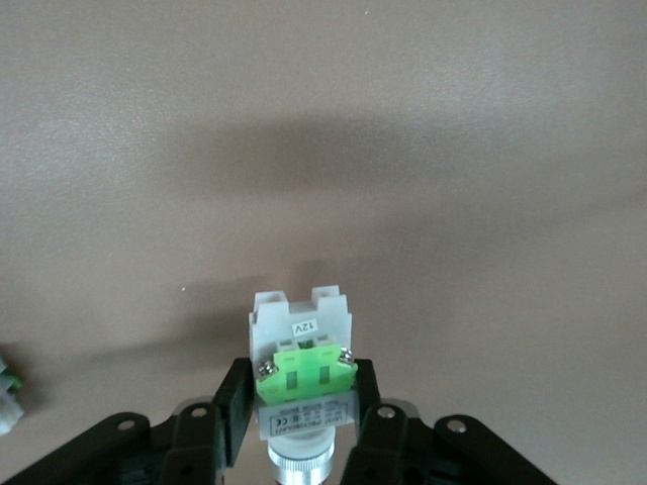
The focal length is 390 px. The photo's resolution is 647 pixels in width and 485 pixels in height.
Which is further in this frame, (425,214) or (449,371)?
(449,371)

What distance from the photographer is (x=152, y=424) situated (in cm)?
19.3

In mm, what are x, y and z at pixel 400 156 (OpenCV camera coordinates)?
(36, -44, 191)

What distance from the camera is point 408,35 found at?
178mm

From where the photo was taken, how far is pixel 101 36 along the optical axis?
15.0cm

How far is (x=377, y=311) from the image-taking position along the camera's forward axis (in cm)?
20.8

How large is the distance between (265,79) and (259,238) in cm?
7.0

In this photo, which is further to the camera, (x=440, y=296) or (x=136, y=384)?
(x=440, y=296)

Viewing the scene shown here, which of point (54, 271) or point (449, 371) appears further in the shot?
point (449, 371)

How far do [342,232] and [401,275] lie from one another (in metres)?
0.04

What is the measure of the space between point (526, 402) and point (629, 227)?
12.5 cm

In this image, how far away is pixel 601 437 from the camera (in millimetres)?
274

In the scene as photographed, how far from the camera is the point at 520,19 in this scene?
18.9 cm

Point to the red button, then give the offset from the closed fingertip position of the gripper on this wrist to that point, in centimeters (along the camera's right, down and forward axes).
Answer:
[301, 355], offset (0.2, -2.5, -2.9)

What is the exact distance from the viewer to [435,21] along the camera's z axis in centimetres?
17.9

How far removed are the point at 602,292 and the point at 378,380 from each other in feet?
0.50

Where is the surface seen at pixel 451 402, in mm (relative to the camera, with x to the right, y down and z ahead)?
(75, 94, 235)

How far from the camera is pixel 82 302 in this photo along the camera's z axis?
0.17 metres
